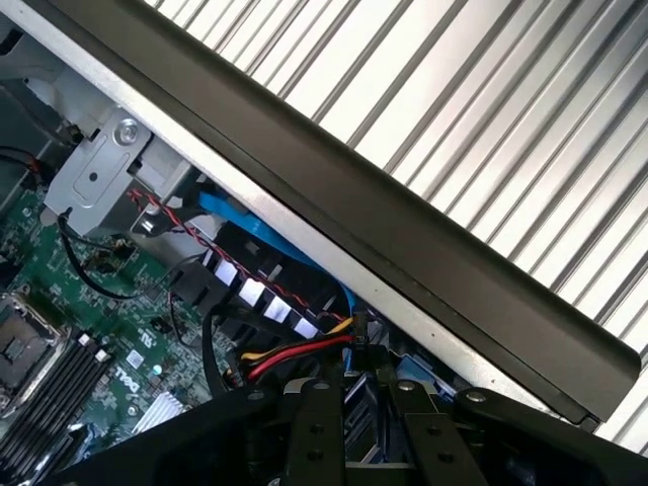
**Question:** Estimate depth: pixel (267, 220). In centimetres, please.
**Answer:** Roughly 17.2cm.

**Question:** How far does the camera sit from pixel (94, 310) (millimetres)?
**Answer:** That's 346mm.

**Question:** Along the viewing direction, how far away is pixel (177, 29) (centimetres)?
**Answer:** 19.2cm from the camera.

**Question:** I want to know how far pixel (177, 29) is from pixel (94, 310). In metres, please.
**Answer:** I'd say 0.258m.

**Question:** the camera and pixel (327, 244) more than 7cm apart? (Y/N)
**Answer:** Y.

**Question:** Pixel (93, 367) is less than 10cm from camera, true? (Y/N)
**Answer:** N.

